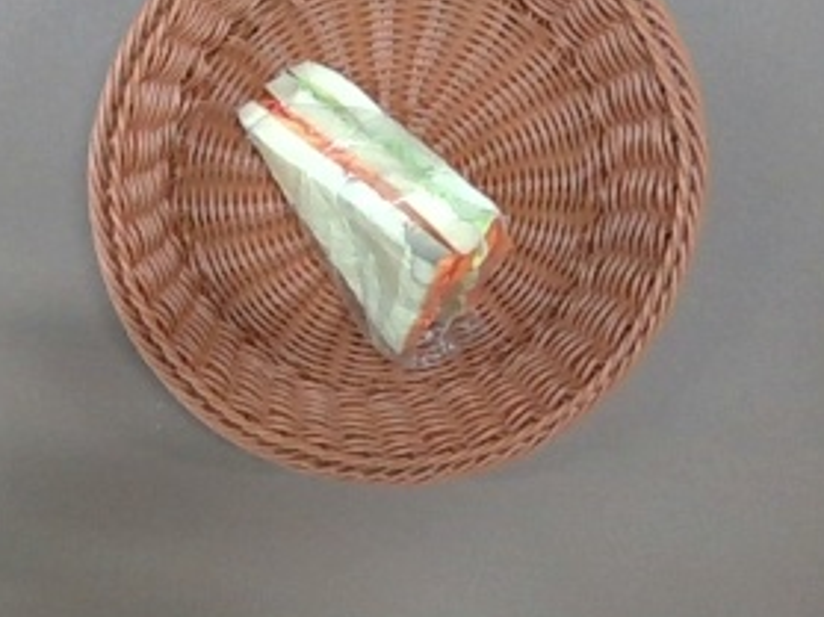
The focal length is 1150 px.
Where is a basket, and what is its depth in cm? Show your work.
Pixel: (609, 28)
Edge pixels: (96, 121), (699, 222)
Size in the image = √((699 − 96)² + (222 − 121)²) = 611 px
Real size ≈ 28.9 cm
Distance = focal length × real size / size in the image = 1150 × 28.9 / 611 = 54.4 cm
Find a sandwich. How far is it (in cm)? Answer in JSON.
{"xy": [370, 208], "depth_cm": 48.9}
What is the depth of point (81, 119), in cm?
58.7
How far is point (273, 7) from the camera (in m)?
0.561
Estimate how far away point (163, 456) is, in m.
0.625
